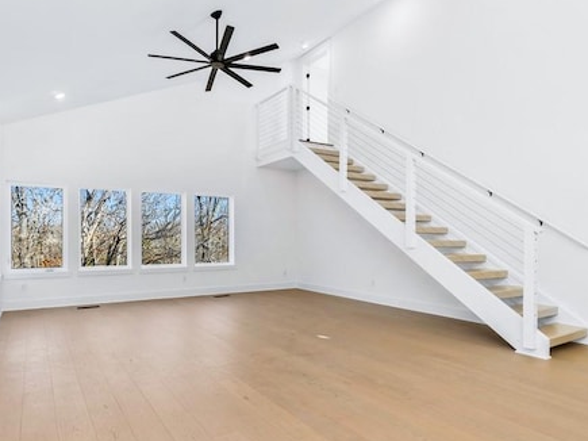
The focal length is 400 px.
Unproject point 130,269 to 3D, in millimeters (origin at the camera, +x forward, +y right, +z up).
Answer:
(6949, -2932, -884)

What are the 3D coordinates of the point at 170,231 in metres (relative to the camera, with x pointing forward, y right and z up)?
(7.56, -2.37, -0.23)

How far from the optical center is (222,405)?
8.88 ft

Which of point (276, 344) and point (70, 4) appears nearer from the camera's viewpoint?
point (70, 4)

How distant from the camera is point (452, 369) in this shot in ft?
11.9

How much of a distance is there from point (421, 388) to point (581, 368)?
167 centimetres

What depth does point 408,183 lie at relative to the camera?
513 cm

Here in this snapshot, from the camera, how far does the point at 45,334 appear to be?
179 inches

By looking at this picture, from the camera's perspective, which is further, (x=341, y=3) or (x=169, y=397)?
(x=341, y=3)

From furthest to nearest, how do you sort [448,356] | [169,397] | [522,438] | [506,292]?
[506,292]
[448,356]
[169,397]
[522,438]

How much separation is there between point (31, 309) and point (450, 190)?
21.6 ft

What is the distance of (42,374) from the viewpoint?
128 inches

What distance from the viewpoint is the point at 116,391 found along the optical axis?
2.89 metres

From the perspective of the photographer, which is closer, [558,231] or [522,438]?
[522,438]

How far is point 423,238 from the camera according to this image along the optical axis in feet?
17.5

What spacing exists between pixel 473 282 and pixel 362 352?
1514 mm

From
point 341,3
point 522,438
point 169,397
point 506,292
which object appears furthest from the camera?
point 341,3

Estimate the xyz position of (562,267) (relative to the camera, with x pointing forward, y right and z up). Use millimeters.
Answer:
(4820, 3003, -538)

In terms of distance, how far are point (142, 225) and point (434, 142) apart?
505 centimetres

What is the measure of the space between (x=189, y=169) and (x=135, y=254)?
193cm

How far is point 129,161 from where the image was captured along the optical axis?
23.1 ft

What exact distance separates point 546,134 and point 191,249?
18.9ft

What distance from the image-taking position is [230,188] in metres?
8.24
